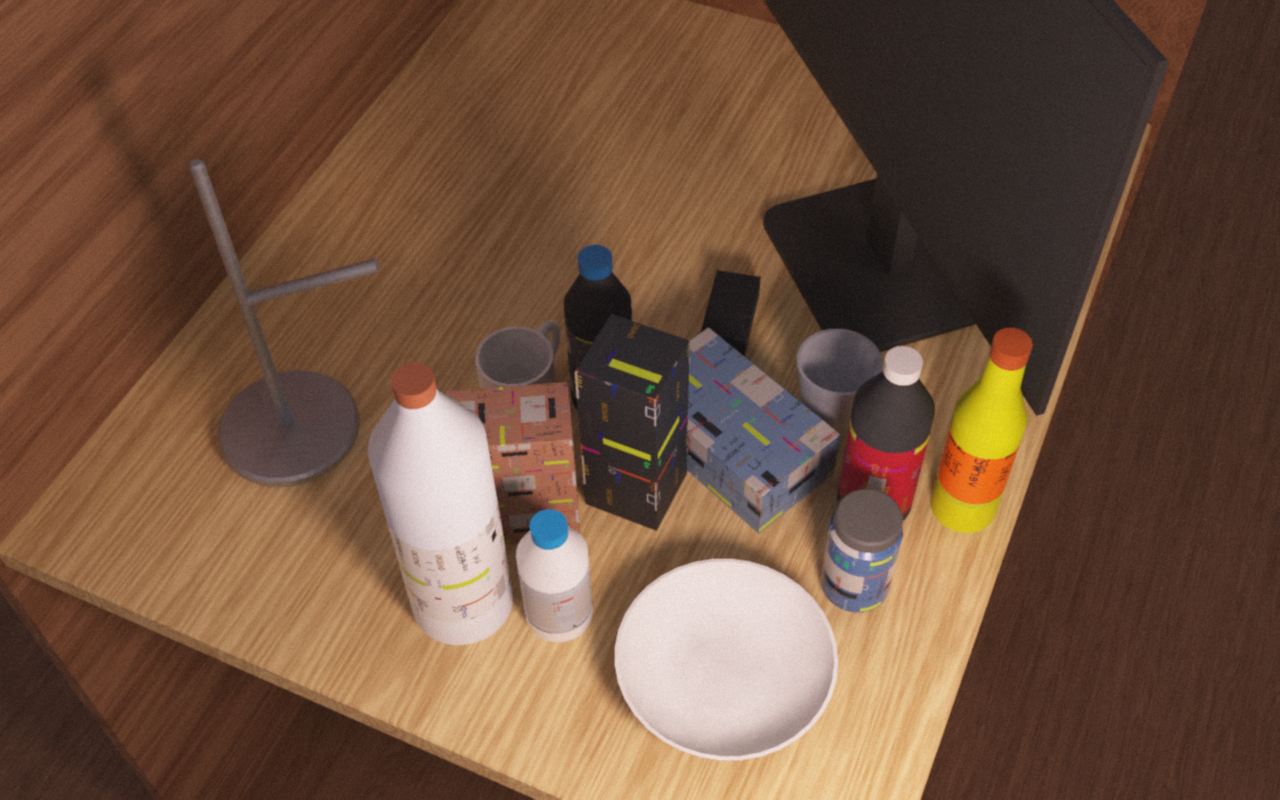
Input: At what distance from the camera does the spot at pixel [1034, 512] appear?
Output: 217.7 cm
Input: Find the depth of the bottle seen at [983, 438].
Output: 116.1 cm
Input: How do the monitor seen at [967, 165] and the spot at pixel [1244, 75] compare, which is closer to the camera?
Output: The monitor seen at [967, 165]
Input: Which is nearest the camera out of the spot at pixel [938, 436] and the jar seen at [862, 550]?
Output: The jar seen at [862, 550]
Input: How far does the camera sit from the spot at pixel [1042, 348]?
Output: 115.3 cm
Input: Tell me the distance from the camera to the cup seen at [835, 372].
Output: 134.6 cm
